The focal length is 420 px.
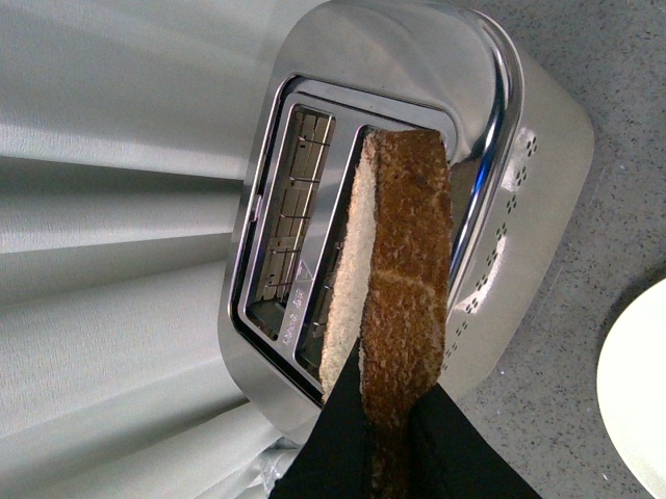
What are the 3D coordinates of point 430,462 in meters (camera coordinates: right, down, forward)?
(0.015, 0.032, 0.063)

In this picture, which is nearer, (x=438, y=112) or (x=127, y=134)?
(x=438, y=112)

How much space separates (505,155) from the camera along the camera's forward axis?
16.6cm

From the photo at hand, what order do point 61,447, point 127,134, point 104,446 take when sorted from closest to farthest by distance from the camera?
point 127,134 → point 61,447 → point 104,446

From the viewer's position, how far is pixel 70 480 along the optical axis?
366 millimetres

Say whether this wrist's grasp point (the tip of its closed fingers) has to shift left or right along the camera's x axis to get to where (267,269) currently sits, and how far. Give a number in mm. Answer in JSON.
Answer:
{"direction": "left", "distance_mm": 50}

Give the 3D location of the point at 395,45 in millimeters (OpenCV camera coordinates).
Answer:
(28, -95, 187)

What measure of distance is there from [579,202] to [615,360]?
0.372 ft

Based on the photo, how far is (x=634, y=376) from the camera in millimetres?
281

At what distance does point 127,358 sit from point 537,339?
0.32m

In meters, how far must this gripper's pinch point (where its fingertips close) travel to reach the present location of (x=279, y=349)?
0.16

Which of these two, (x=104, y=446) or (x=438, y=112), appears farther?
(x=104, y=446)

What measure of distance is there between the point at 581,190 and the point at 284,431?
0.824 feet

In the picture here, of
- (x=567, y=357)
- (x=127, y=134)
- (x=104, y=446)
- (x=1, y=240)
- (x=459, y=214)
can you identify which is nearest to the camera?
(x=459, y=214)

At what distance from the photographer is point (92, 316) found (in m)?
0.29

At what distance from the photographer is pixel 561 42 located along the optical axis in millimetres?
302

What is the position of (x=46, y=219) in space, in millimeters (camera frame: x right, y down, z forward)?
(-176, -21, 252)

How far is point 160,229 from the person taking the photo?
0.30m

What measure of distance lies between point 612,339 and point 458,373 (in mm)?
115

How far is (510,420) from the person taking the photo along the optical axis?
347 mm

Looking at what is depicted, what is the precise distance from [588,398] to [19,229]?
0.40 metres

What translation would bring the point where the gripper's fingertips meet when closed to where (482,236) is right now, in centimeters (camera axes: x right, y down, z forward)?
(5.6, -3.0, 7.8)

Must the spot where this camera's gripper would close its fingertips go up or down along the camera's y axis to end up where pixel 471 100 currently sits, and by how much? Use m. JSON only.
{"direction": "up", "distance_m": 0.085}

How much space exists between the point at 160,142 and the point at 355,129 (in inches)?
6.17

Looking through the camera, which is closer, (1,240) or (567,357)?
(1,240)

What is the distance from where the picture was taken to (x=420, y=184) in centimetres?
8.0

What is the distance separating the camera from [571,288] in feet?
1.01
